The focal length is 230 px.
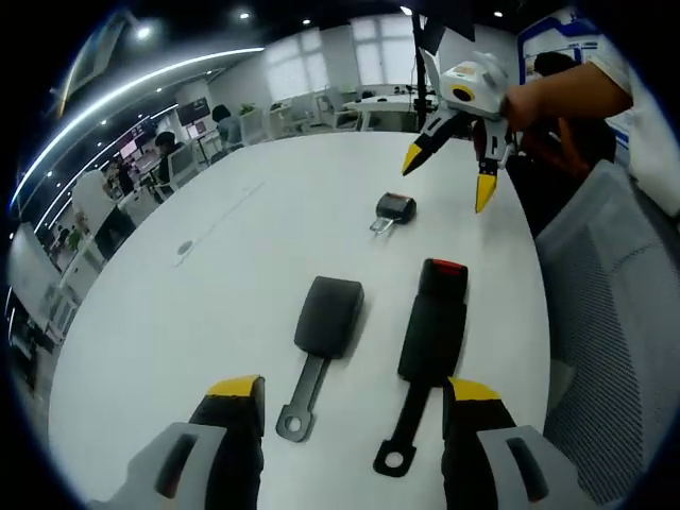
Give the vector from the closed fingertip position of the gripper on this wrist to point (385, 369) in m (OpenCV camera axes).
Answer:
(0.027, 0.026, 0.064)

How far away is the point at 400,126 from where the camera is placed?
2267 millimetres

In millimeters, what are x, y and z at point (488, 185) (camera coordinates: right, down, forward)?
(173, -107, 229)

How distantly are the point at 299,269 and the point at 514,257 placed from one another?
0.28 metres

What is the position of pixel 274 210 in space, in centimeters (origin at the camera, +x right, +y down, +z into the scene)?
(-13.2, -10.6, 37.0)

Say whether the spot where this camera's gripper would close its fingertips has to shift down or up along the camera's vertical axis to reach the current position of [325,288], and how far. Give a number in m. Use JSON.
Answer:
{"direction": "up", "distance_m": 0.043}

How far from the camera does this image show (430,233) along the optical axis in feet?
0.94

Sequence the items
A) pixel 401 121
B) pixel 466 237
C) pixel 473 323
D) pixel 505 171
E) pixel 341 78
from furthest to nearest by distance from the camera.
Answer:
pixel 341 78 > pixel 401 121 > pixel 505 171 > pixel 466 237 > pixel 473 323

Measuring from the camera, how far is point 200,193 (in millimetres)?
525

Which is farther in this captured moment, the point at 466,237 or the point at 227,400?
the point at 466,237

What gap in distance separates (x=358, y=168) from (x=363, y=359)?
396 millimetres

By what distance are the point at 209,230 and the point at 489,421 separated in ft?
1.53

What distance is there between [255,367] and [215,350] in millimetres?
57

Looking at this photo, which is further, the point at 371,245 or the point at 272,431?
the point at 371,245

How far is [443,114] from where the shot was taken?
24.3 cm

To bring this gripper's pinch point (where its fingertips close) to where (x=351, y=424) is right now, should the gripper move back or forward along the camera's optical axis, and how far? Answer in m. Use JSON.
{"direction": "forward", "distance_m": 0.034}

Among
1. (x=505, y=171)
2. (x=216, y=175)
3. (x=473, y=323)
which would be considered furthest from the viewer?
(x=216, y=175)

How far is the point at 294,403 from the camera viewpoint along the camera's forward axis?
161mm

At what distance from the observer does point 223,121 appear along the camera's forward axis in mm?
1946

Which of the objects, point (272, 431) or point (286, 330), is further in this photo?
point (286, 330)

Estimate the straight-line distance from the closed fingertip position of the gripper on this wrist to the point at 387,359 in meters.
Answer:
0.08

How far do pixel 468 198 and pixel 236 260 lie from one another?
15.13 inches

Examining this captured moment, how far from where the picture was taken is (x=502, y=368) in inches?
6.26

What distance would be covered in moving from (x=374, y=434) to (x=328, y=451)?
0.04m

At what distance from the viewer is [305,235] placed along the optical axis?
1.024ft

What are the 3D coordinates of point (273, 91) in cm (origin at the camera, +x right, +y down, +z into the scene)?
(-155.5, -366.0, 332.9)

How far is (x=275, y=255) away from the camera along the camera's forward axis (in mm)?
291
